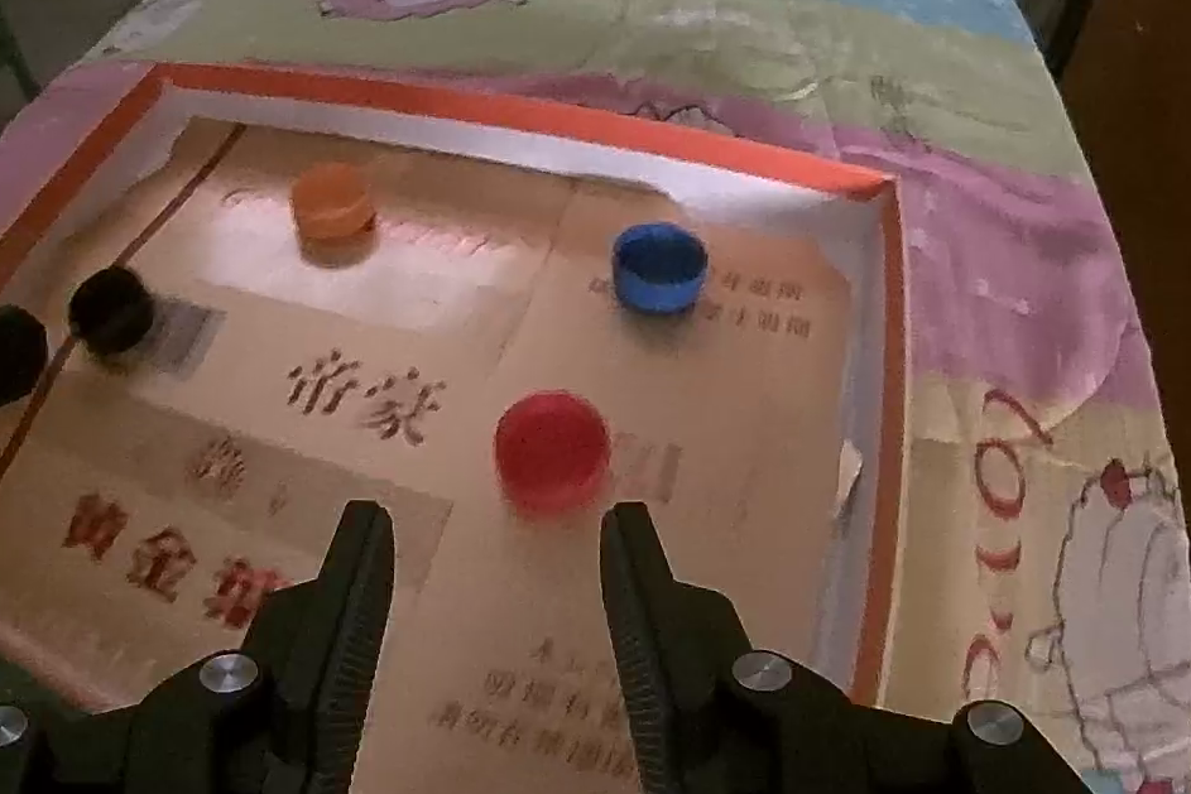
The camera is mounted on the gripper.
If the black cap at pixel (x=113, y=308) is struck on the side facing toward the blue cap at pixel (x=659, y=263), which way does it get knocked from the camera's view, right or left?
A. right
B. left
B.
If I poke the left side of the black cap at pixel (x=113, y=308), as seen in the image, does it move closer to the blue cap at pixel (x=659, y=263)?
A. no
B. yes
B.
